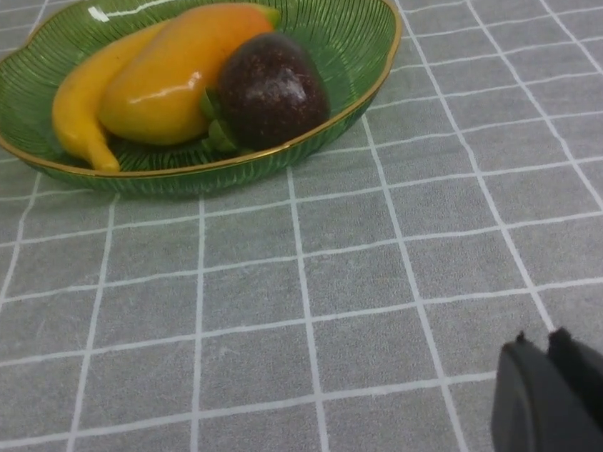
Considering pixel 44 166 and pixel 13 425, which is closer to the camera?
pixel 13 425

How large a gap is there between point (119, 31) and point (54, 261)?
0.699ft

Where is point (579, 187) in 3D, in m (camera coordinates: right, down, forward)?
(0.136, -0.019, 0.323)

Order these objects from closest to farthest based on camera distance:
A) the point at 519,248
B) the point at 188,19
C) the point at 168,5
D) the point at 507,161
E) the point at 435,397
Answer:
the point at 435,397 → the point at 519,248 → the point at 507,161 → the point at 188,19 → the point at 168,5

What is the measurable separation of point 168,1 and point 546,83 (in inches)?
10.67

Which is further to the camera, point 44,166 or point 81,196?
point 81,196

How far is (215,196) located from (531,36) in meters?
0.244

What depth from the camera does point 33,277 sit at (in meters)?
0.322

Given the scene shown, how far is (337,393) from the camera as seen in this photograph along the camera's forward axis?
252 mm

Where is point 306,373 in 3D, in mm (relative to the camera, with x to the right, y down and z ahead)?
(2, 60, 261)

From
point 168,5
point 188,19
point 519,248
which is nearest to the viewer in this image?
point 519,248

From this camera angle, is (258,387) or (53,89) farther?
(53,89)

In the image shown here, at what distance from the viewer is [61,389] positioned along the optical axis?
270mm

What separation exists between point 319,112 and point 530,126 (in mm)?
122

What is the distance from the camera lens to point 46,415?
261 mm

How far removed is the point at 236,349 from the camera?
0.274 metres

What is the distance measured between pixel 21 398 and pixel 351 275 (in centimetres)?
15.1

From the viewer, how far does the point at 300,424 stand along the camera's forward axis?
0.245 m

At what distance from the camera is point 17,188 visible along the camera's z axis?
1.245 feet

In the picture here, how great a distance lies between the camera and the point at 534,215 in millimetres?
311

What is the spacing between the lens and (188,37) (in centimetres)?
37.3

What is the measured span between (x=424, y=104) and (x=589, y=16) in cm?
15.0

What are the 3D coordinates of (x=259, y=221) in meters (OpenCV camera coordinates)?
(-0.022, -0.003, 0.332)
